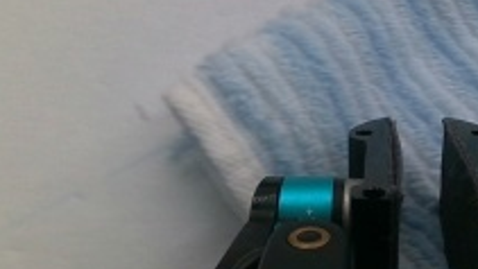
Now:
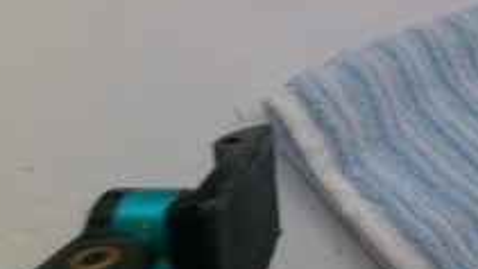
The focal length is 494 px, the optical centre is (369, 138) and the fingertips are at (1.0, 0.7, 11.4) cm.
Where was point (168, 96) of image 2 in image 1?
[47, 92]
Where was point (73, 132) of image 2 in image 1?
out of view
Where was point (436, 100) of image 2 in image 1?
[423, 72]
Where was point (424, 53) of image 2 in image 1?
[404, 5]
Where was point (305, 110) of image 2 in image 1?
[221, 104]
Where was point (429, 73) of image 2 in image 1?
[411, 34]
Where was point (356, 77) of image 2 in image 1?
[300, 51]
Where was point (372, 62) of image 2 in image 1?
[326, 24]
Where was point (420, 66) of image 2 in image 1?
[398, 25]
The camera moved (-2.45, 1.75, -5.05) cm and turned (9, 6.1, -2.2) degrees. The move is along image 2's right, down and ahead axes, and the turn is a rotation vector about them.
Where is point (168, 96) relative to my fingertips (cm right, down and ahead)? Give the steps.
In image 1: (47, 92)
Lens distortion: small
Corrected for the turn = (47, 92) rotated by (-9, -6.1, 2.2) degrees = (-31, 155)
Disparity in x = -31 - 168 = -199 px
Pixels from centre = -31 - 369 = -400 px
Depth = (focal length × move right - pixels from centre × move ahead) / disparity = (494 × (-2.45) - (-400) × (-5.05)) / (-199) = (-1210.3 - 2020) / (-199) = -3230.3 / (-199) = 16.2 cm
Right of the camera = (x - centre x) × depth / focal length = (168 - 369) × 16.2 / 494 = -6.6 cm
Down from the camera = (y - centre y) × depth / focal length = (96 - 138) × 16.2 / 494 = -1.4 cm
From the fingertips = (right, down, depth) - fingertips = (-6.6, -1.4, 16.2) - (1.0, 0.7, 11.4) = (-7.6, -2.1, 4.8) cm
Between the fingers? no
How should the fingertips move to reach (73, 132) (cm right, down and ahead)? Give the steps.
In image 1: out of view, so can't triangulate
Depth by eye ≈ 14.3 cm
Right of the camera = (x - centre x) × depth / focal length = (73 - 369) × 14.3 / 494 = -8.6 cm
Down from the camera = (y - centre y) × depth / focal length = (132 - 138) × 14.3 / 494 = -0.2 cm
From the fingertips = (right, down, depth) - fingertips = (-8.6, -0.2, 14.3) - (1.0, 0.7, 11.4) = (-9.6, -0.9, 2.9) cm
Between the fingers? no
